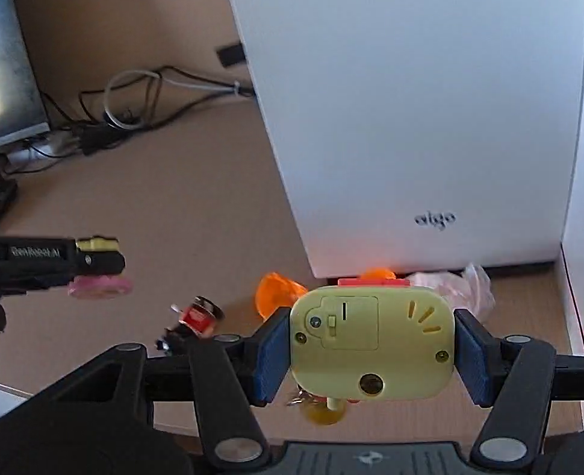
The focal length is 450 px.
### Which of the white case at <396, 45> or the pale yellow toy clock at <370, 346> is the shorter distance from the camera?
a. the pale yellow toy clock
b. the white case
a.

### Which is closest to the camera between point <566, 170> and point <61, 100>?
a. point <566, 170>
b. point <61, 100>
a.

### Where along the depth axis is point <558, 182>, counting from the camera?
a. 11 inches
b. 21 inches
a.

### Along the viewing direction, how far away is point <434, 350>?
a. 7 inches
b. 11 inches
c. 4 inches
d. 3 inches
c.

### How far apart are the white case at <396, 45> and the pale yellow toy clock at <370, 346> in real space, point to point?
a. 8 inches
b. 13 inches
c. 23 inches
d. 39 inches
a.

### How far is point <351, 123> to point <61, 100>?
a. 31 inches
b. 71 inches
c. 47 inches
a.

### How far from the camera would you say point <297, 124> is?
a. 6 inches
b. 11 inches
b.

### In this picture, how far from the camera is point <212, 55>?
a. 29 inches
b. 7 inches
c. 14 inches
a.

